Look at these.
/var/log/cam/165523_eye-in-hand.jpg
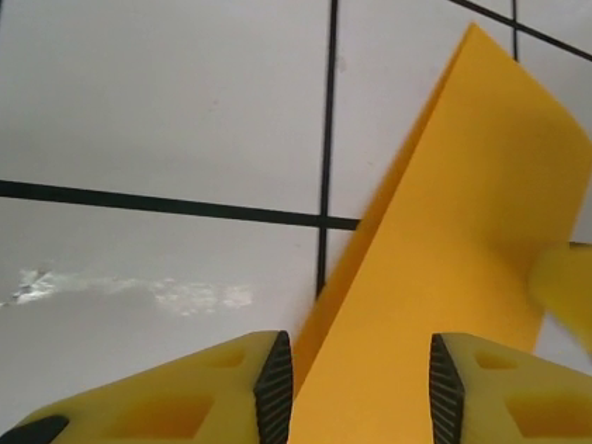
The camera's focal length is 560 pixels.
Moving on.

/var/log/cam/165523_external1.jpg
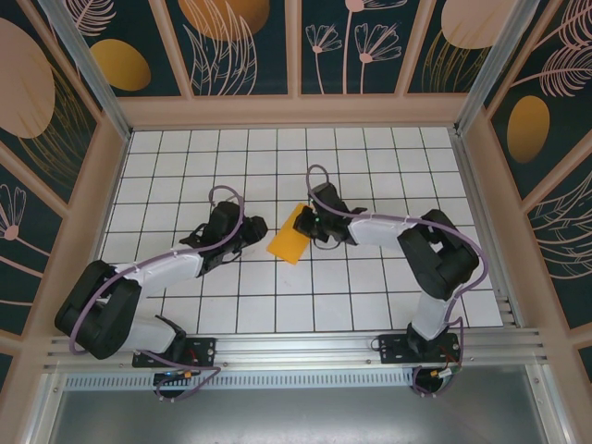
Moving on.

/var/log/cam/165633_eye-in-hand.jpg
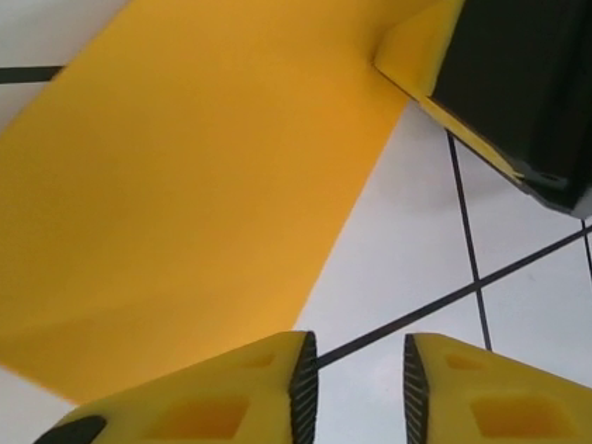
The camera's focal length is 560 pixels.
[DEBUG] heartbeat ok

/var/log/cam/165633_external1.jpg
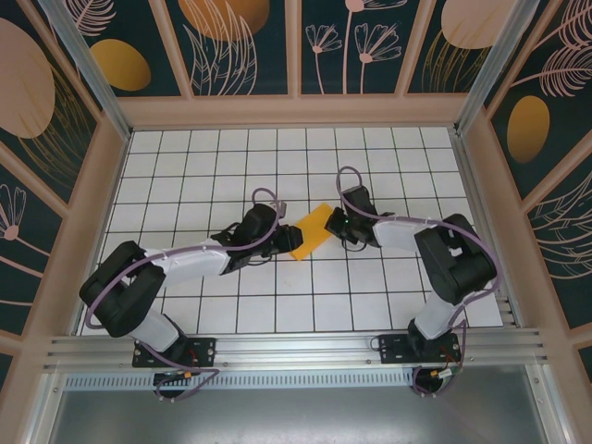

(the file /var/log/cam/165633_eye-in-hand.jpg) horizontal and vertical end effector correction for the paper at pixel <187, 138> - left by 5 cm, then up by 1 cm
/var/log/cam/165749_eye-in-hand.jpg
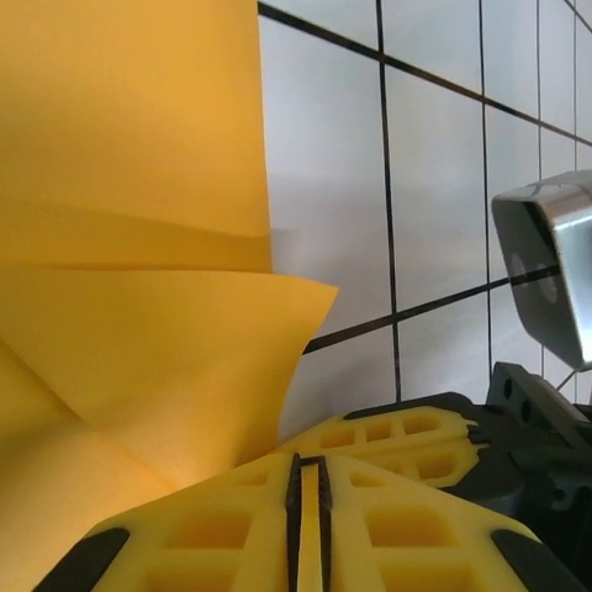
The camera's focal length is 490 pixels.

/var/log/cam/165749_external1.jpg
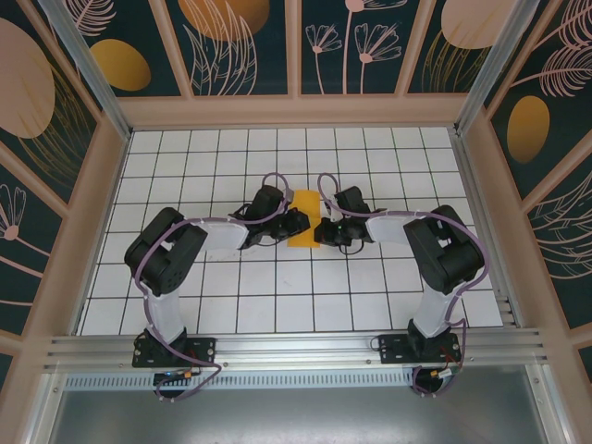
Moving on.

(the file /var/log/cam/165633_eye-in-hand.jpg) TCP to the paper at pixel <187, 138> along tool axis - 8 cm
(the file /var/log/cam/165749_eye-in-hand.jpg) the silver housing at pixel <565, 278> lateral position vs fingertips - right by 6 cm
